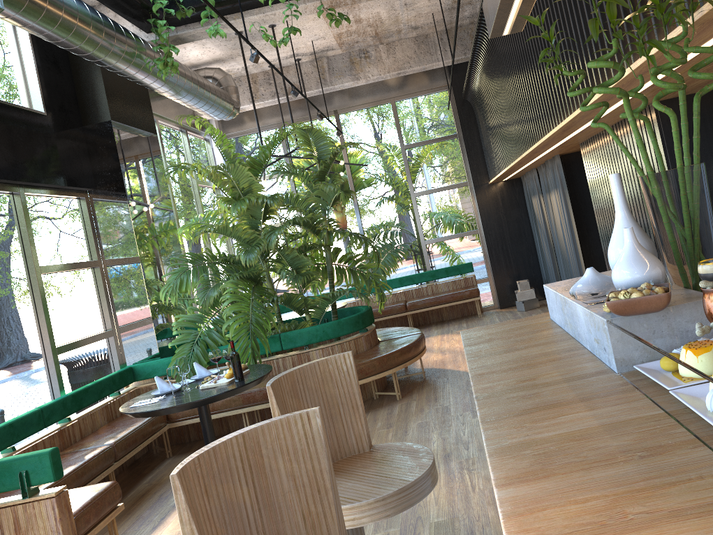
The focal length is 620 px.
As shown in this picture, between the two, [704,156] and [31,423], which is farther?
[31,423]

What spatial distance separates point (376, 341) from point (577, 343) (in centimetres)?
460

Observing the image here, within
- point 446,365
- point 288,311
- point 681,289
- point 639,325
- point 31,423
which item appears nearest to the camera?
point 639,325

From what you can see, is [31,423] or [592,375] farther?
[31,423]

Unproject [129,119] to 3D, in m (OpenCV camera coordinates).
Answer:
(-2.41, -1.59, 6.77)

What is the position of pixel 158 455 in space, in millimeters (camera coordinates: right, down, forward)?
(-1830, 1742, 6149)

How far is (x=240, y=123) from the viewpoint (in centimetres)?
1044

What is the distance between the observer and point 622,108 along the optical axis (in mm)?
3715

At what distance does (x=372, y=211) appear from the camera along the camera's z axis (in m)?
10.4

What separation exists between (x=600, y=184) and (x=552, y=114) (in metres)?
1.30

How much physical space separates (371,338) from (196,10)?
365cm

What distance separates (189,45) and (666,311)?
7.56 meters

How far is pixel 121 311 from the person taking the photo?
21.3 ft

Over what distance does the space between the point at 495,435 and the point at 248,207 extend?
5.47 metres

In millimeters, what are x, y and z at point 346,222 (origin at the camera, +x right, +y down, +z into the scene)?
(-160, -758, 10424)

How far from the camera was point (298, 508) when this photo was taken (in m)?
1.80

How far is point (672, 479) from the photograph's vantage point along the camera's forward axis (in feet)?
3.40

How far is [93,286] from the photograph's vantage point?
20.9 feet

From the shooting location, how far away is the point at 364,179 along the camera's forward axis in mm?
10332

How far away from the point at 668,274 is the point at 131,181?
579 cm

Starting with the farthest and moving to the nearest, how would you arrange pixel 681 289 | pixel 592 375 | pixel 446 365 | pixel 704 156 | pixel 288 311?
1. pixel 288 311
2. pixel 446 365
3. pixel 704 156
4. pixel 681 289
5. pixel 592 375

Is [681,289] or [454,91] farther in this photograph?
[454,91]

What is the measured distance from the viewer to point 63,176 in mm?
5928
